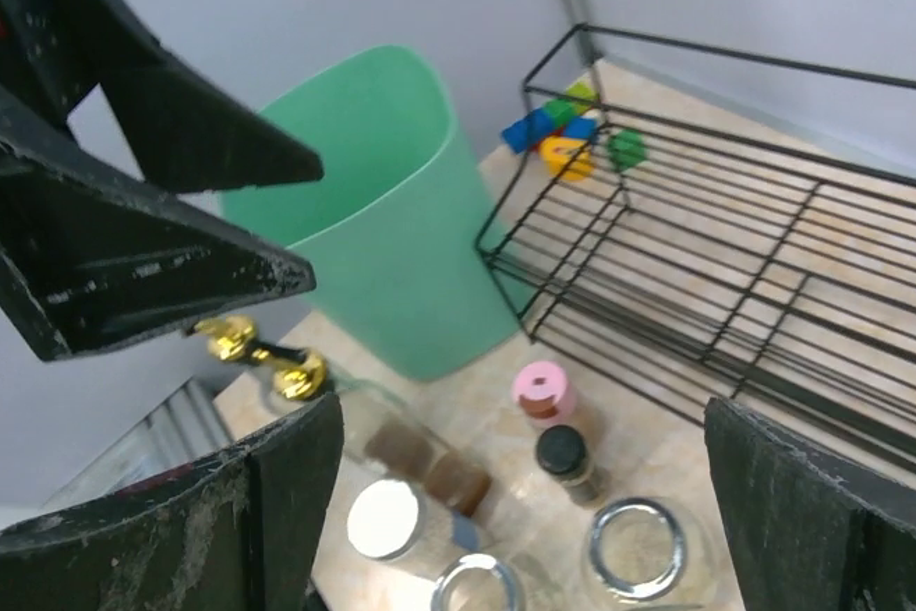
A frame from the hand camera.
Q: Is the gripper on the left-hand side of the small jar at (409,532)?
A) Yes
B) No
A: B
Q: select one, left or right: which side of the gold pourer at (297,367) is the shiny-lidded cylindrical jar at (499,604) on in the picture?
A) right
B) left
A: A
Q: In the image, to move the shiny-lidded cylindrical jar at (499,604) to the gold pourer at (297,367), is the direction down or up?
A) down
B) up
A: B
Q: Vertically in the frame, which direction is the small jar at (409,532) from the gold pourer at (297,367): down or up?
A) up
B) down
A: B
